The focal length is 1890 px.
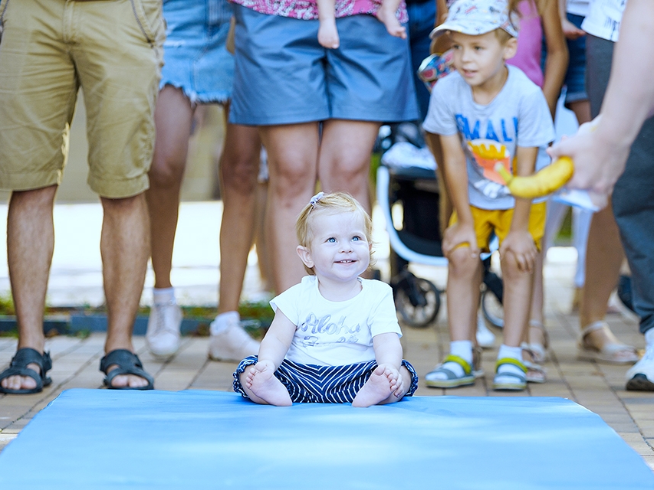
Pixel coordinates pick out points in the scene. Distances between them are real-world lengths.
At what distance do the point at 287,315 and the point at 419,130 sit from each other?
5.56 meters

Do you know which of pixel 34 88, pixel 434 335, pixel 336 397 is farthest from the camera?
pixel 434 335

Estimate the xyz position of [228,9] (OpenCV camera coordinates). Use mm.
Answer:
(-436, -1040, 8346)

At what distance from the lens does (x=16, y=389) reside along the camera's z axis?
669 centimetres

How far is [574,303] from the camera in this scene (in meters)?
11.9

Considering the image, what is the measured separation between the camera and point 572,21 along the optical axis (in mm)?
8573

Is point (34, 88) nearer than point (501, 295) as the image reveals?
Yes

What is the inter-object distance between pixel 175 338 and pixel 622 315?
3.99 m

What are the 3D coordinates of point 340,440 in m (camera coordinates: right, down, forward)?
(0.03, 0.47, 4.51)

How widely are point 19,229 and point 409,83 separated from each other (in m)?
1.67

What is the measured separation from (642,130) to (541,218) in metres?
0.63

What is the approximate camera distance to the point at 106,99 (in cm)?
675

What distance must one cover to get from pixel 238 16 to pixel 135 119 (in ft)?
2.67

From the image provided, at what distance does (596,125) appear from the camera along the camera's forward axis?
13.3 ft

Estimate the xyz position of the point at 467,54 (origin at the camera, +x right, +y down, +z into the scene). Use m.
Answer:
(0.53, -0.71, 7.09)

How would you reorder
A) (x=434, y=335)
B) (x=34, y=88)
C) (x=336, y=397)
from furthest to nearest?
(x=434, y=335) > (x=34, y=88) > (x=336, y=397)

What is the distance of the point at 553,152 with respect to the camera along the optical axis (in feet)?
13.2

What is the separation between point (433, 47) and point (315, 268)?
7.07ft

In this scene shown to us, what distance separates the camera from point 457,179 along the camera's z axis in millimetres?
7294

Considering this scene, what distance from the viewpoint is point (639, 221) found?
7.28 metres

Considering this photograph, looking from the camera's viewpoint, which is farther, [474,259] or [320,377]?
[474,259]

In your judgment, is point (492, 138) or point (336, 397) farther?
point (492, 138)

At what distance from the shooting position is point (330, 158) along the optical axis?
729 centimetres
